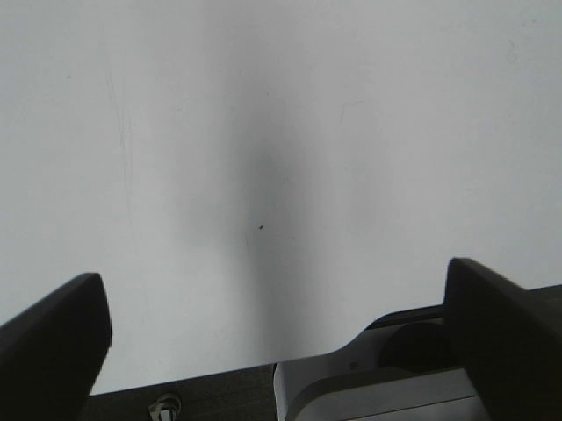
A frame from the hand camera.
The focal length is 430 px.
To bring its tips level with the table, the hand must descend 0.233 metres.
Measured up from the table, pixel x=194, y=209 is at 0.000 metres.
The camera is 0.353 metres above the table.
